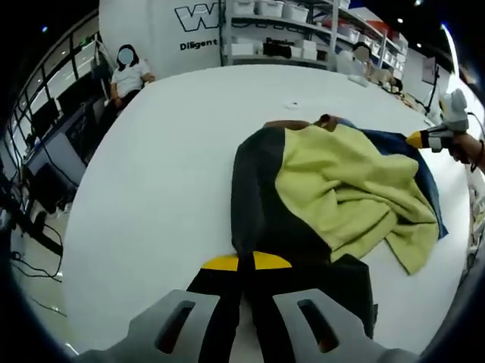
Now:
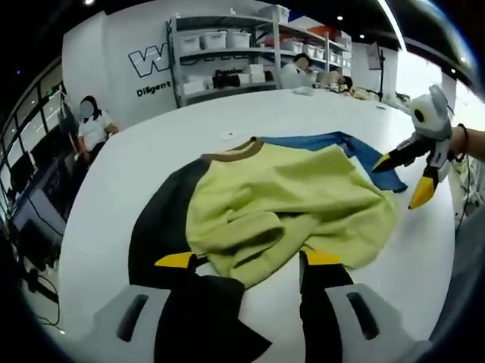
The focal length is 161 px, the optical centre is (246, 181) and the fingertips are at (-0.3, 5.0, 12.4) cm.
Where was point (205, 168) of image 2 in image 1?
[281, 136]
